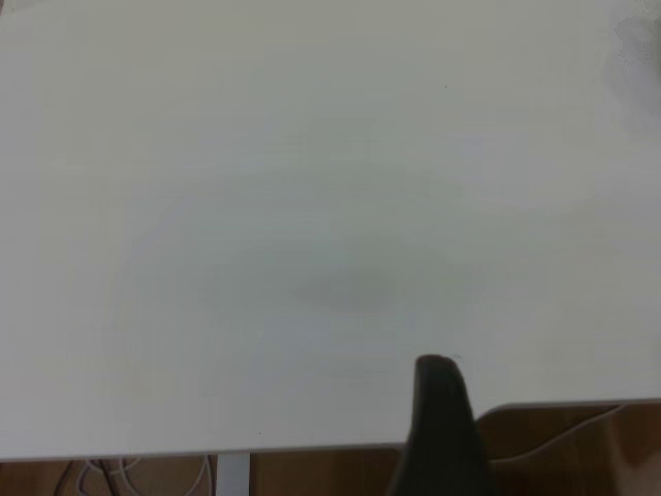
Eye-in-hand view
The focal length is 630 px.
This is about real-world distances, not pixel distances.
need distance the point at <281, 373> to the point at <60, 397>
A rough figure will do.
=> 0.15 m
Give me the range from the camera to the point at <376, 376>. A rough figure will do.
=> 0.44 m
Which sits further from the lens, the point at <235, 190> or the point at <543, 454>?
=> The point at <543, 454>
Would you say the point at <580, 54> or the point at <281, 373> is farther from the camera?
=> The point at <580, 54>
Is the point at <136, 173> in excess of 1 m from the lens? (yes/no)
=> No
please estimate depth for the point at <60, 397>
A rough figure will do.
=> 0.44 m
What is the Euclidean distance between the point at <543, 454> and the point at <580, 54>? A rough figure will do.
=> 0.75 m
